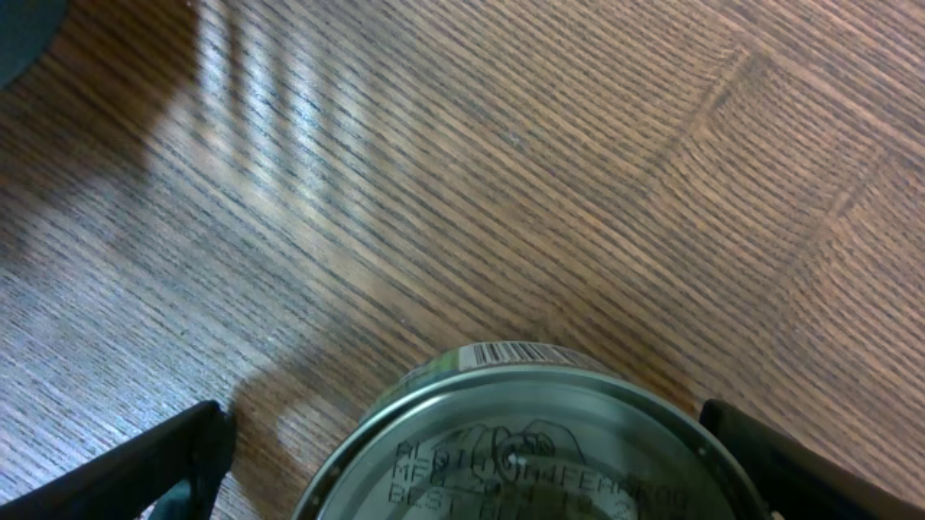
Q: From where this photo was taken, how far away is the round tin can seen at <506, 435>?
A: 71 mm.
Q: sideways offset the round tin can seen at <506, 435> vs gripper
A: 8 mm to the right.
